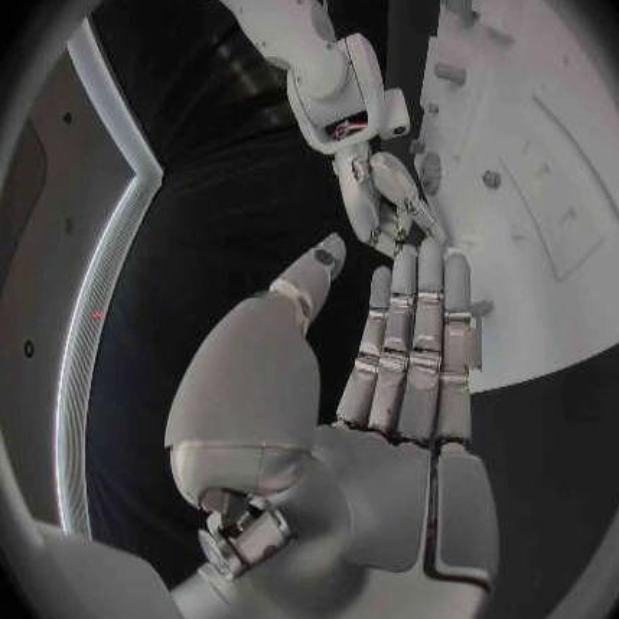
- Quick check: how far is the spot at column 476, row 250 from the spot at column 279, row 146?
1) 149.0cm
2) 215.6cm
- 1
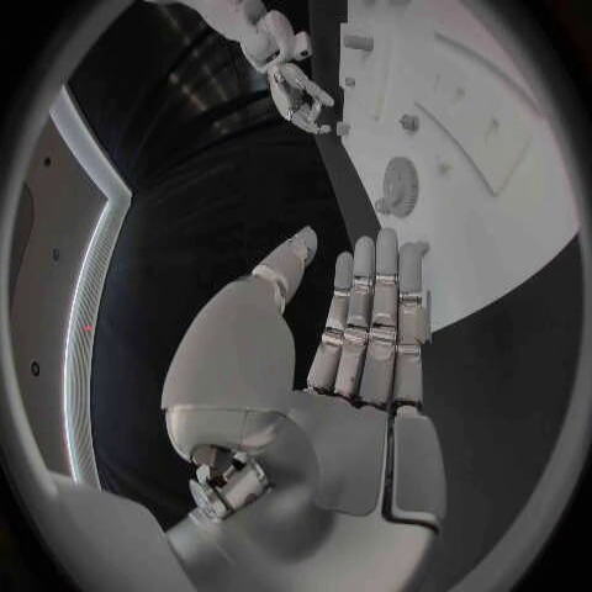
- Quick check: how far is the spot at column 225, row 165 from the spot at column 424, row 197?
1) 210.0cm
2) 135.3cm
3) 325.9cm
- 2
